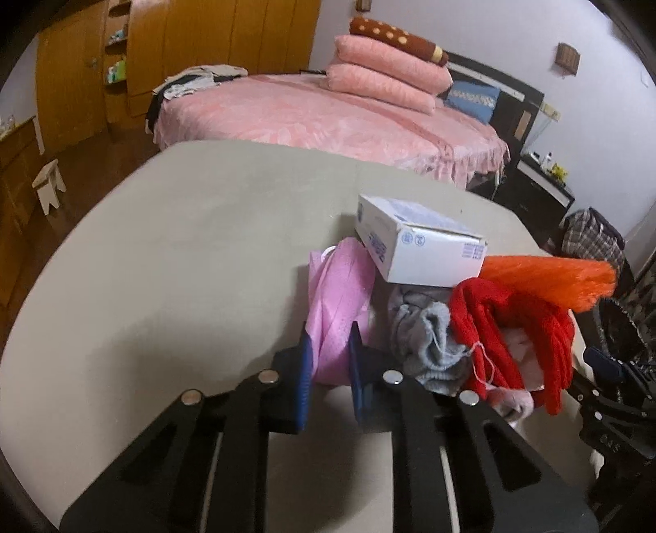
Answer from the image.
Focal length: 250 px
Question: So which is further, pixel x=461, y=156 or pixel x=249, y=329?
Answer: pixel x=461, y=156

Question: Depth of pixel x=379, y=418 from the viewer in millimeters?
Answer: 66

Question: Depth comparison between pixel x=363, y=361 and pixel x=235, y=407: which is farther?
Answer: pixel x=363, y=361

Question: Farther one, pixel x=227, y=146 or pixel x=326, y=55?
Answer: pixel x=326, y=55

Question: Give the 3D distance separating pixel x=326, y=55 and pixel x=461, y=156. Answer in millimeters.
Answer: 2770

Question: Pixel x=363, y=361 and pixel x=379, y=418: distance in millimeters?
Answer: 26

